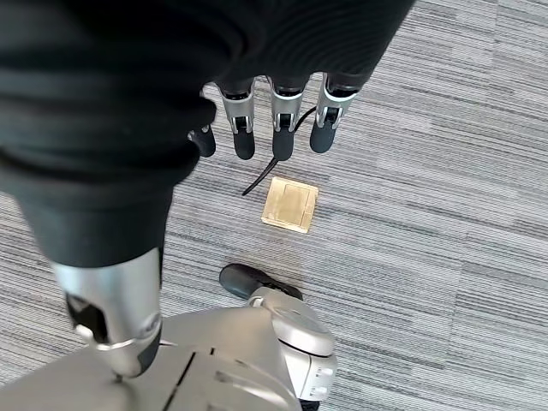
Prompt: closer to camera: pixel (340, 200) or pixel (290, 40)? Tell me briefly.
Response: Closer: pixel (290, 40)

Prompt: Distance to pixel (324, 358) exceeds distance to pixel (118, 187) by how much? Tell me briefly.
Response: Around 24.3 cm, I think.

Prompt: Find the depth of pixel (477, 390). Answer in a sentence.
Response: It's 56.8 cm away.

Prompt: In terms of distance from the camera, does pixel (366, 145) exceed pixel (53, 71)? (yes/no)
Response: yes

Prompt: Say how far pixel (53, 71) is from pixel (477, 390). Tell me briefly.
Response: Close to 81.6 cm.

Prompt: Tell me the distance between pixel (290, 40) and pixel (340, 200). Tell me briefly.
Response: Around 56.1 cm.

